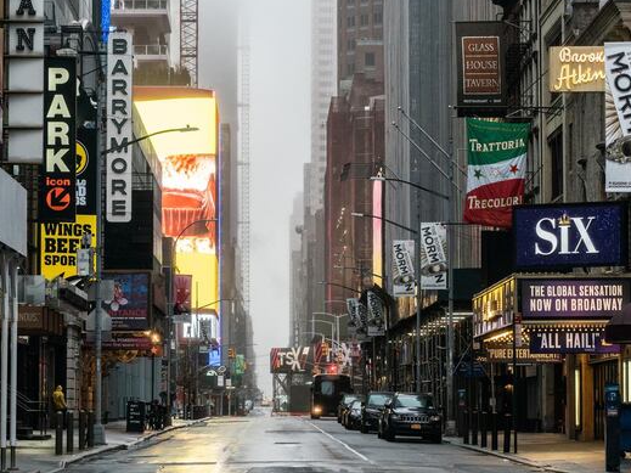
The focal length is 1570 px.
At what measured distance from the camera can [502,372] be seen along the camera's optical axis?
78.3 metres

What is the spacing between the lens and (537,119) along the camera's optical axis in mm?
65692

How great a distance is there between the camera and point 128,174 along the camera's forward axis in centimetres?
7986

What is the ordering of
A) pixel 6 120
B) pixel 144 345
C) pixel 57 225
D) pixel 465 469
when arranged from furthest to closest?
pixel 144 345 → pixel 57 225 → pixel 6 120 → pixel 465 469

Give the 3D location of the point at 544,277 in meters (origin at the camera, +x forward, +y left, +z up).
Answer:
(47.00, -6.83, -1.24)

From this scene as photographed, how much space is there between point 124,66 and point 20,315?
23.9m

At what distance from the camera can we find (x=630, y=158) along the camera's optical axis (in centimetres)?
3016

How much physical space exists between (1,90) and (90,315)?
368 inches

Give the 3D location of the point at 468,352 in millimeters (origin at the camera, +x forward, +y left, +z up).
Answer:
(67568, -6587, -4967)

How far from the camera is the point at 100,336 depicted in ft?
167

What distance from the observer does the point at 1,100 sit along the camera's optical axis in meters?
48.7

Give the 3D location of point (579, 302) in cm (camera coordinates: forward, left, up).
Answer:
(4688, -787, -196)

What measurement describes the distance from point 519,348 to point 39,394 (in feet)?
67.1

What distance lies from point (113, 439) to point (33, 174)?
1029cm

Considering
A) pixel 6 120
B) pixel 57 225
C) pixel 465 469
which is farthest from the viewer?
pixel 57 225

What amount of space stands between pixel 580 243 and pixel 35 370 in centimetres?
2544

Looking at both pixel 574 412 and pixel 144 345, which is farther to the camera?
pixel 144 345

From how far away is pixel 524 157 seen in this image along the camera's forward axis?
175ft

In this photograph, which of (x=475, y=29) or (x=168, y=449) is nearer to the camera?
(x=168, y=449)

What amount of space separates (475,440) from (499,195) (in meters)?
8.36

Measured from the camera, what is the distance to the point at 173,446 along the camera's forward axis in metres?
51.7

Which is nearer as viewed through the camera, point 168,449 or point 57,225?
point 168,449

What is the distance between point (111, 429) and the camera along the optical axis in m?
72.6
